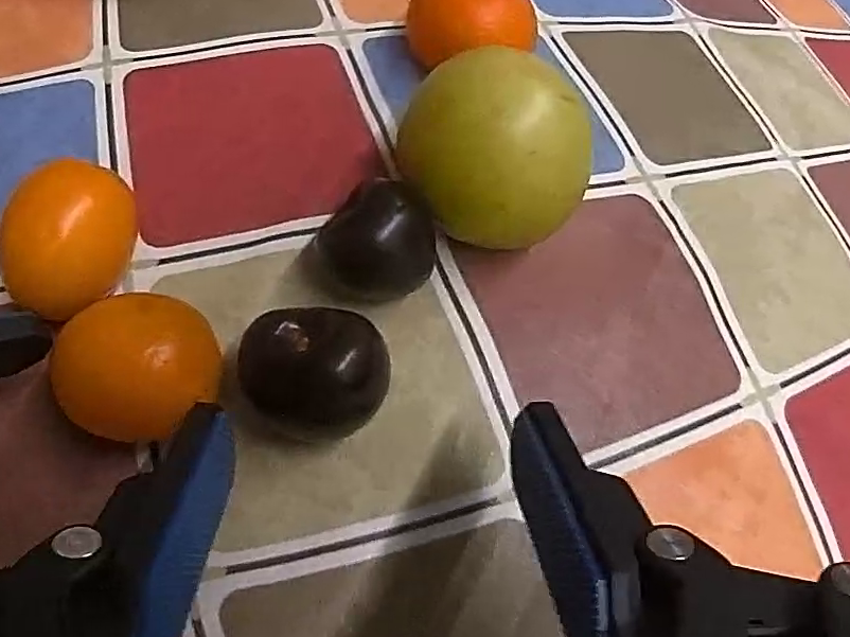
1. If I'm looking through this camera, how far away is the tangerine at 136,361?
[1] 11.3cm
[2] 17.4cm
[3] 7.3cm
[1] 11.3cm
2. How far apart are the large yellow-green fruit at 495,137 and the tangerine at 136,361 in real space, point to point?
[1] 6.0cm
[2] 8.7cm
[2] 8.7cm
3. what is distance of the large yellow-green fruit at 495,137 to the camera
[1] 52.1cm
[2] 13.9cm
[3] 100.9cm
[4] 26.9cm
[2] 13.9cm
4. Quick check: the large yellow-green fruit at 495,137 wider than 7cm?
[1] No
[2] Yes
[1] No
